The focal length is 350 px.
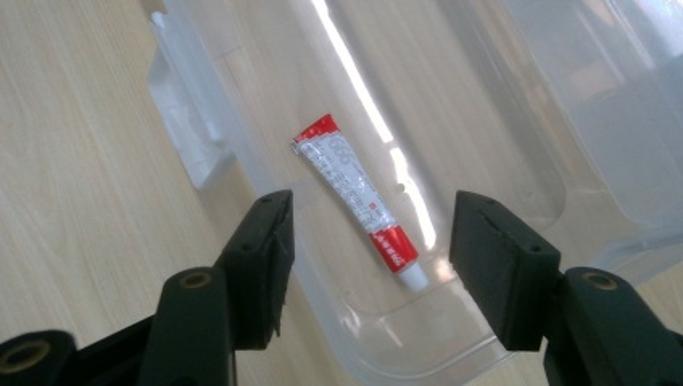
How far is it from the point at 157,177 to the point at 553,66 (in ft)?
0.970

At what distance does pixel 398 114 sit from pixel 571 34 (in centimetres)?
14.5

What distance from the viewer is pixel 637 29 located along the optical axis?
0.261m

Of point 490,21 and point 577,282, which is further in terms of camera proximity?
point 490,21

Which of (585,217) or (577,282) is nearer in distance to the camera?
(577,282)

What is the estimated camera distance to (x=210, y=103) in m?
0.146

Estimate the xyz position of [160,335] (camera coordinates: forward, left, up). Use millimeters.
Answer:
(55, 28, -22)

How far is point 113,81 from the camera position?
0.801ft

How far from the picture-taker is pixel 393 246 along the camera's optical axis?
0.223 m

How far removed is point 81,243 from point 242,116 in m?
0.138

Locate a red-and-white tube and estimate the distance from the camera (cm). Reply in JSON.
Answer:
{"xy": [358, 200], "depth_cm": 23.0}

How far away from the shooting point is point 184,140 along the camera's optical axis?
187 millimetres

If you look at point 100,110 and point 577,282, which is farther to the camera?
point 100,110

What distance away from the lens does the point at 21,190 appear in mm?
235

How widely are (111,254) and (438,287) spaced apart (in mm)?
223

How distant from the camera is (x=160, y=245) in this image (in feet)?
0.772

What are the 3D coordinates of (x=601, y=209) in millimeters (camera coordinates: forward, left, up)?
(250, -188, -12)

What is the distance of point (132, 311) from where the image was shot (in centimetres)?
23.1

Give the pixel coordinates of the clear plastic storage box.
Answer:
(242, 121)
